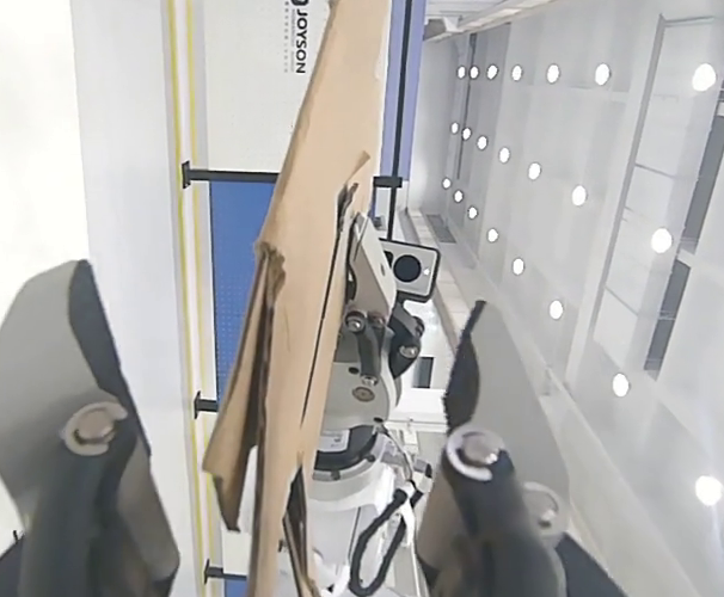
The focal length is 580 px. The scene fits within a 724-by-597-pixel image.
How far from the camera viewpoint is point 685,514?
4.924m

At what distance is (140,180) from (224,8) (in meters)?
1.027

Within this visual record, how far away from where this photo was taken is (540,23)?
7079 mm

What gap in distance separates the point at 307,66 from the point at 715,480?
4400 mm

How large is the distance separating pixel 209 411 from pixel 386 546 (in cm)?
353.3

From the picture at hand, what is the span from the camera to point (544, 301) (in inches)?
279.82

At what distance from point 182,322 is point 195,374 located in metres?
0.502

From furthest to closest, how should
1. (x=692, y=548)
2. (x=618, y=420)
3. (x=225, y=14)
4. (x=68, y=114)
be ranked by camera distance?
(x=618, y=420) → (x=692, y=548) → (x=225, y=14) → (x=68, y=114)

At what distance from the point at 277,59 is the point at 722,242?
3.856 metres

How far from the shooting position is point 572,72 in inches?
263.33

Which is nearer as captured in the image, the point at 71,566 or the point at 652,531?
the point at 71,566

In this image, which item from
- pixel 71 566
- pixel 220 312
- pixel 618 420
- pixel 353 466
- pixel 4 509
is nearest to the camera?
pixel 71 566

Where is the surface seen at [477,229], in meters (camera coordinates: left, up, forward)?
(-1.553, 0.930, 7.999)

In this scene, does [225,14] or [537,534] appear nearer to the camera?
[537,534]

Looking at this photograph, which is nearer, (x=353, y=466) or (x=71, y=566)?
(x=71, y=566)

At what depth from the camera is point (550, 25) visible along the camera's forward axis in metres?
6.960

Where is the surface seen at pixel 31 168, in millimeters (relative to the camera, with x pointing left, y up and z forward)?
(304, 121, 496)

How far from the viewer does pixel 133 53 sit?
223.5cm

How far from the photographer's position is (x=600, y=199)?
632.6 centimetres

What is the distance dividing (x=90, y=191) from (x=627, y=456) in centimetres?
536.9

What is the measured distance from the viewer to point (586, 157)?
661.7 centimetres

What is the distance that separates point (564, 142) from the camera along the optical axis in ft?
22.649

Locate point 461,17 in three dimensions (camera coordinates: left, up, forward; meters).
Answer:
(-1.183, 3.344, 6.953)
